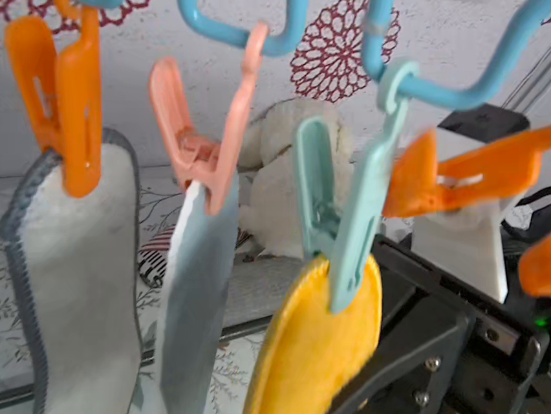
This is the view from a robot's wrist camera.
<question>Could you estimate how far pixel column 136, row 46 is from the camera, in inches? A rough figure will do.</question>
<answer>20 in.</answer>
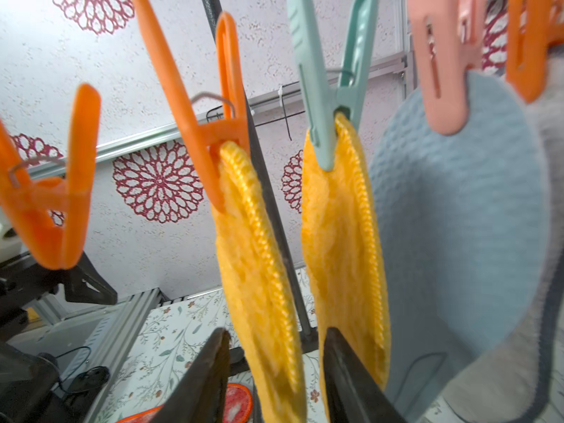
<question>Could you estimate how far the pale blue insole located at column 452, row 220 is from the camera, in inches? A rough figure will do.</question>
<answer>4 in.</answer>
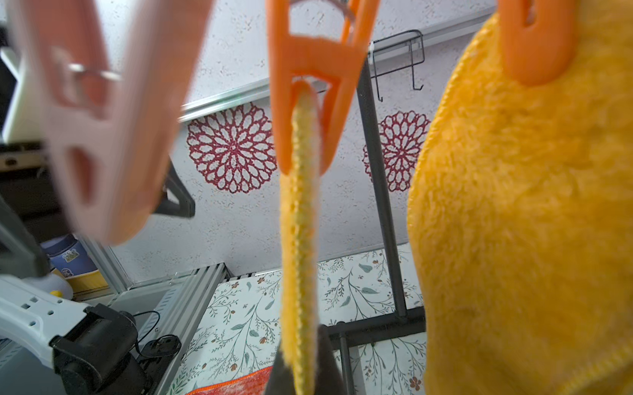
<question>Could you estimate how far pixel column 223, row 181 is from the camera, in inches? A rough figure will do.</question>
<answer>23 in.</answer>
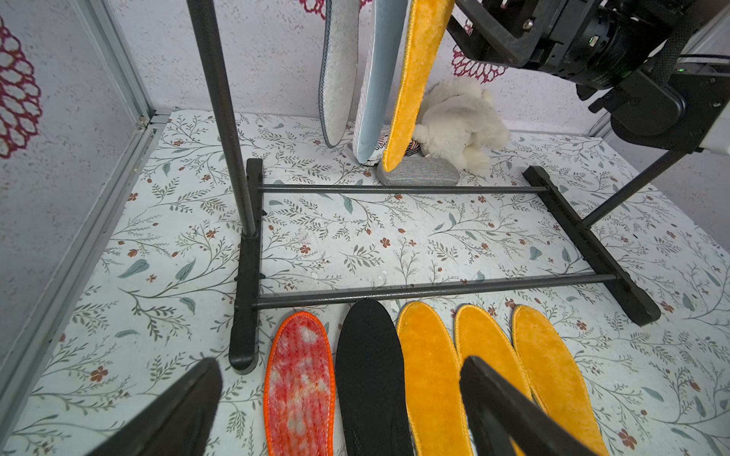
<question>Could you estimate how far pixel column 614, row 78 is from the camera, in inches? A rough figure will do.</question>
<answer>9 in.</answer>
